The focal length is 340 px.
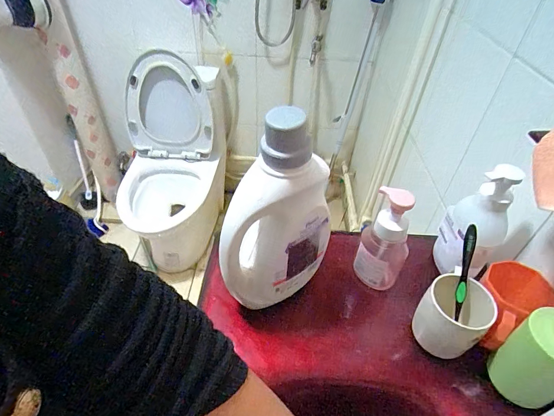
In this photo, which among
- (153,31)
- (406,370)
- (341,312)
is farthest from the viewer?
(153,31)

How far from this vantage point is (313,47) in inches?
44.71

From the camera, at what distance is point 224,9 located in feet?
3.912

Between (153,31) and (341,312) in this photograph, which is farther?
(153,31)

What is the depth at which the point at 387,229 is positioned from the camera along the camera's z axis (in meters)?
0.496

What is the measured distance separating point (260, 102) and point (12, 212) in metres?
1.277

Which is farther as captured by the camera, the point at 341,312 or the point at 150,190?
the point at 150,190

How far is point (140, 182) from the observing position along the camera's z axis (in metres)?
1.499

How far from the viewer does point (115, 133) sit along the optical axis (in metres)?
1.521

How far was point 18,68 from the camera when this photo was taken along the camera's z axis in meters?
1.241

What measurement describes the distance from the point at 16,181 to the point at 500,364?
1.791 feet

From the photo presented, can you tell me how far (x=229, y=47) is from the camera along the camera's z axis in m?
1.324

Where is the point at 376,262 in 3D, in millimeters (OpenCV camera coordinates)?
(157, 86, 535)

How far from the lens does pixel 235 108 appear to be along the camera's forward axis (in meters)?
1.515

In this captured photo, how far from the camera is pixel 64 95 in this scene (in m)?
1.355

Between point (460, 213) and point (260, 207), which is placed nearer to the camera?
point (260, 207)

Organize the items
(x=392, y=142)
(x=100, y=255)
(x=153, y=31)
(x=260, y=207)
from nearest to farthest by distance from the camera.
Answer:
(x=100, y=255) → (x=260, y=207) → (x=153, y=31) → (x=392, y=142)

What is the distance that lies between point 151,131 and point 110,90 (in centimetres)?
21.9

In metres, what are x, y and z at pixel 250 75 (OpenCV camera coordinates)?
(-0.105, -0.522, 1.343)

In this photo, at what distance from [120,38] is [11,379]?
53.11 inches

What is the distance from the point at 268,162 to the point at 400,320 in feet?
1.136

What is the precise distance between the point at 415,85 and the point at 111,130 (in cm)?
128.2

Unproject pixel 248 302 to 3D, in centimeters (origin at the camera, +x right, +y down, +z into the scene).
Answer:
(-4.2, 14.1, 50.6)
